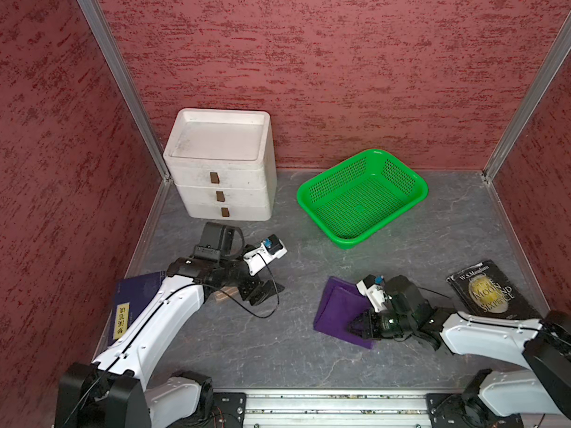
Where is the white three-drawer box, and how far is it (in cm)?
(222, 163), 90.3 cm
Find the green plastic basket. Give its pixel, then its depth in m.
(347, 201), 1.141 m
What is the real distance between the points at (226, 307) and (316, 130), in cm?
61.7
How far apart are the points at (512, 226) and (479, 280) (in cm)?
32.0
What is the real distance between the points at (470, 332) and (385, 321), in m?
0.210
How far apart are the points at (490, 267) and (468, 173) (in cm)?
39.3
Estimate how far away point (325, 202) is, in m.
1.135
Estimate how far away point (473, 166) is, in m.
1.261
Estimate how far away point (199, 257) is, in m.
0.652
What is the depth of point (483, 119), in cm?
110.5
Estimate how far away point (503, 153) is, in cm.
118.0
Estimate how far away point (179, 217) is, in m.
1.100
